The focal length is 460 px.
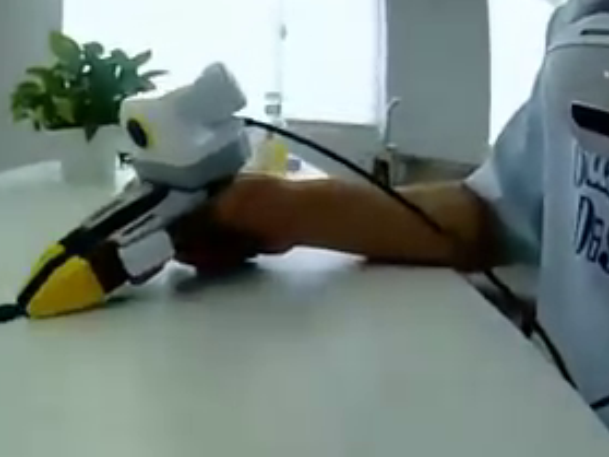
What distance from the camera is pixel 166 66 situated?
2270 mm

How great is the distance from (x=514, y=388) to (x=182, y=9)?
246.7cm

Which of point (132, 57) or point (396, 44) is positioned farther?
point (396, 44)

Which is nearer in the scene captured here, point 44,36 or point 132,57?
point 132,57

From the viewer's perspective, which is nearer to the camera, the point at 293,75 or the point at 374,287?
the point at 374,287

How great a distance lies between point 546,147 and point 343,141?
214.9cm

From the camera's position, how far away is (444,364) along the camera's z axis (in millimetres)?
236

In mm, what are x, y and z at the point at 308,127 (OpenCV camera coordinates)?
(39, -525, 2391)

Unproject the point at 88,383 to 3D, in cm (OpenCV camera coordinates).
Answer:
(-9.7, 6.9, 18.3)

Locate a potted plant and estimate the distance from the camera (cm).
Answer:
(84, 88), 91.8 cm

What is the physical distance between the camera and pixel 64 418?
0.509ft

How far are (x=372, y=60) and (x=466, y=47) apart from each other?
54.7cm

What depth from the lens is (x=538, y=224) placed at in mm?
368

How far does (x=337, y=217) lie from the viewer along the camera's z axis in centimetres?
36.4

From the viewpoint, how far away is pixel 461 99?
93.77 inches

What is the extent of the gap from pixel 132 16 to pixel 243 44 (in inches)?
24.11

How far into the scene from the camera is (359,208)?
369mm

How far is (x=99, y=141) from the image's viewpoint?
0.907 metres
